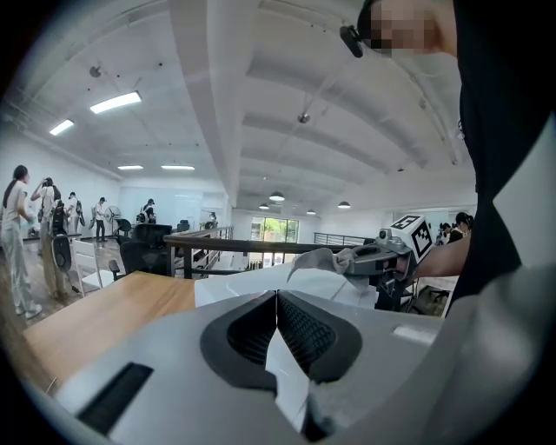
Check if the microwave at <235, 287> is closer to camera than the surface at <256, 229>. yep
